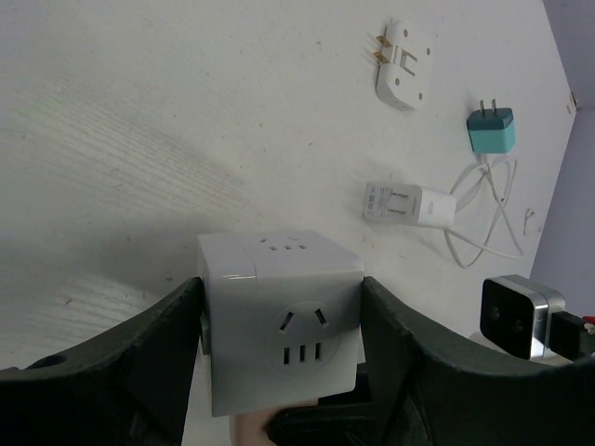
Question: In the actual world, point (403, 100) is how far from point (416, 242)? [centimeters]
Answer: 14.5 cm

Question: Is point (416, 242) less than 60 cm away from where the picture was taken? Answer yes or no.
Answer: Yes

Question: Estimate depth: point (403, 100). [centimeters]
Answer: 30.3 cm

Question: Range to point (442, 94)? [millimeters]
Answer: 369 mm

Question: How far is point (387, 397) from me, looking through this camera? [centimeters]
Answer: 10.5 cm

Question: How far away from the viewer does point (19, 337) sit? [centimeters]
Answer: 16.5 cm

